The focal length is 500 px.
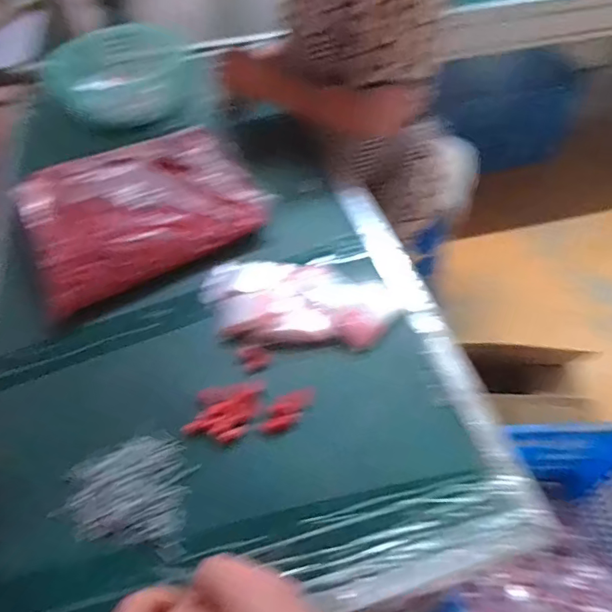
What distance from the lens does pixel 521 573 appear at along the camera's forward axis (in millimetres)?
1085

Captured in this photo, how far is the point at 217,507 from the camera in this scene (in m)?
0.518

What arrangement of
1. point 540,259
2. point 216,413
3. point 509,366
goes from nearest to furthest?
point 216,413 → point 509,366 → point 540,259

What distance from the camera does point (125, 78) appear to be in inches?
44.29

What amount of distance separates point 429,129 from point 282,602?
3.029ft

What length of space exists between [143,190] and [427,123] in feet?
1.956

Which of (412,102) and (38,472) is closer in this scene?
(38,472)

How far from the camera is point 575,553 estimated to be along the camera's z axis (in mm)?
1067

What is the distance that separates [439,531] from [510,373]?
95.8cm

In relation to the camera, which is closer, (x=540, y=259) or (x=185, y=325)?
(x=185, y=325)

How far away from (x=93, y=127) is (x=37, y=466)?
2.614 feet

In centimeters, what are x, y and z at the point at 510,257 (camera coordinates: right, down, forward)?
(76.9, -18.1, 187.6)

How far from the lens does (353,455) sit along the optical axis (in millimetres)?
558

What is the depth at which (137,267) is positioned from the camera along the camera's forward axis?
73.3 centimetres

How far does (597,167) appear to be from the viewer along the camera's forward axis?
6.700ft

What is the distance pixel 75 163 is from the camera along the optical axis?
84.6 centimetres

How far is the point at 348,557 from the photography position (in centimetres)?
48.0

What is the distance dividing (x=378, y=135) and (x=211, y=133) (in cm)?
31.8

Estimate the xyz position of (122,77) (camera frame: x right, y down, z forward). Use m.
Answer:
(-0.414, -0.516, 1.121)

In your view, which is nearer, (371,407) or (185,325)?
(371,407)

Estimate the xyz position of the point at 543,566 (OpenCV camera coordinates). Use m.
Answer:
(0.513, 0.564, 1.080)

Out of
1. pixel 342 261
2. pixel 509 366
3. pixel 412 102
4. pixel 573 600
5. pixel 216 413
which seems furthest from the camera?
pixel 509 366

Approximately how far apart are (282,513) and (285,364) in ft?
0.581
